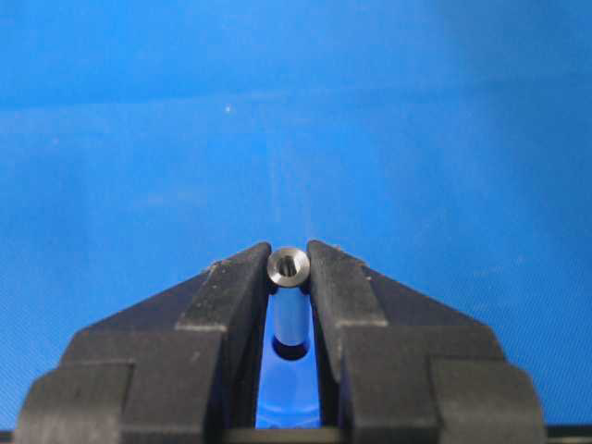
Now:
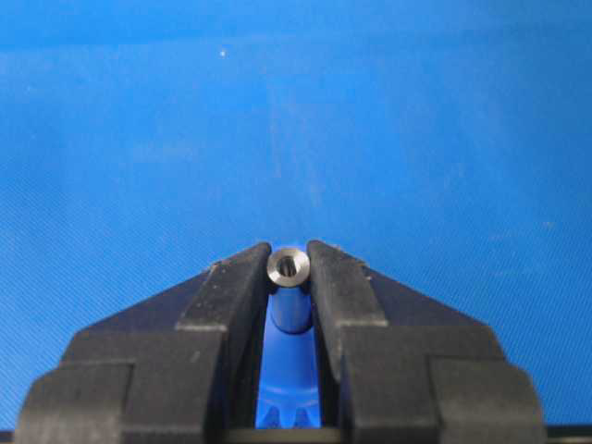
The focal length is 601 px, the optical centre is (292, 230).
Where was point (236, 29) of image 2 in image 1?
[240, 86]
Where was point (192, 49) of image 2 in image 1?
[201, 105]
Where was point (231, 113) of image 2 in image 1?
[236, 163]
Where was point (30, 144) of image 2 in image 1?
[56, 193]
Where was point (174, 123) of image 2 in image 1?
[184, 172]
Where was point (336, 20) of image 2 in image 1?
[330, 78]
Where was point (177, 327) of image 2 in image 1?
on the gripper
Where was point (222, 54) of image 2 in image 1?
[227, 109]
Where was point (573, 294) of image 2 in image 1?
[543, 325]
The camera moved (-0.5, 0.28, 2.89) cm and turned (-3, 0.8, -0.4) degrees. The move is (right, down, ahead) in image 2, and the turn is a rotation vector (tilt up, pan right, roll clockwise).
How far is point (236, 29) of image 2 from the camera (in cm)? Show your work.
In image 1: (240, 86)
Lens distortion: small
Without the rotation = (240, 86) rotated by (3, -0.8, 0.4) degrees = (232, 52)
Shift in y = 52 - 29 = 23 px
Pixels from centre = 52 - 230 = -178 px
Depth = (focal length * move down - pixels from centre * move ahead) / shift = (601 * 0.28 - (-178) * 2.89) / 23 = (168.28 - (-514.42)) / 23 = 682.7 / 23 = 29.7 cm
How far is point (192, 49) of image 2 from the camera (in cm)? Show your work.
In image 1: (201, 105)
Lens distortion: small
Without the rotation = (201, 105) rotated by (3, -0.8, 0.4) degrees = (192, 71)
Shift in y = 71 - 49 = 22 px
Pixels from centre = 71 - 230 = -159 px
Depth = (focal length * move down - pixels from centre * move ahead) / shift = (601 * 0.28 - (-159) * 2.89) / 22 = (168.28 - (-459.51)) / 22 = 627.79 / 22 = 28.5 cm
